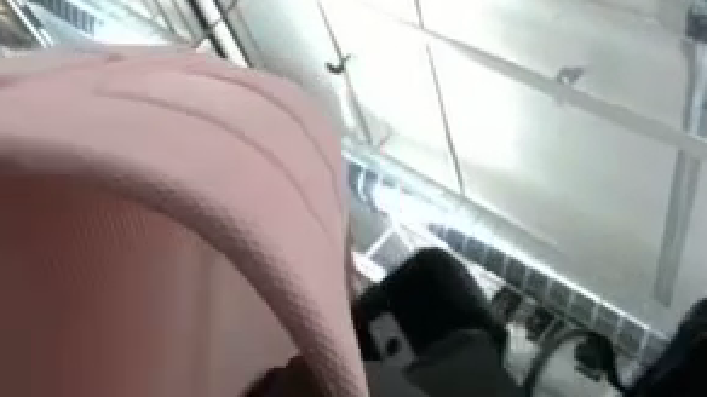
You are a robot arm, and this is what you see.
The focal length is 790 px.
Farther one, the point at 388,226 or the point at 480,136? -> point at 388,226
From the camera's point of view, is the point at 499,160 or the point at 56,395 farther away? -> point at 499,160
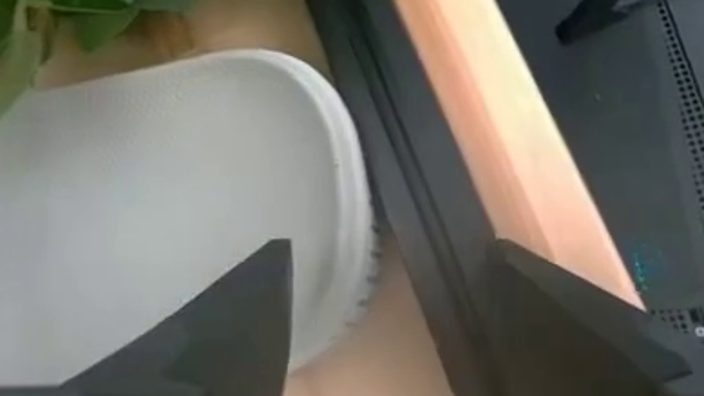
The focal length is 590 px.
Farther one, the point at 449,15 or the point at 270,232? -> point at 449,15
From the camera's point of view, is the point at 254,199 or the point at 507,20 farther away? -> point at 507,20
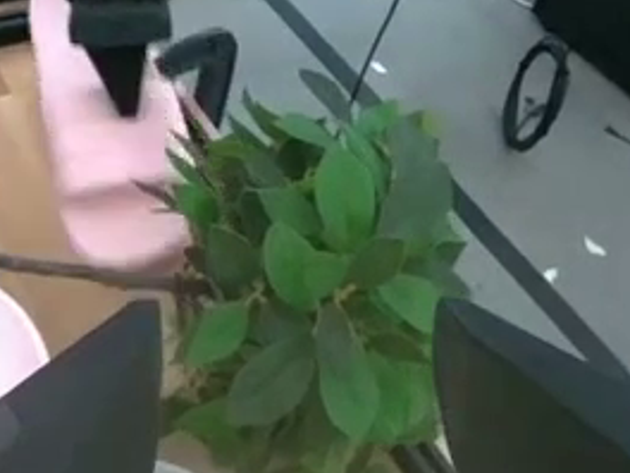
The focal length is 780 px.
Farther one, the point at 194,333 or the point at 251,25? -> point at 251,25
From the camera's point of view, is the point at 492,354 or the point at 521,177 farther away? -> point at 521,177
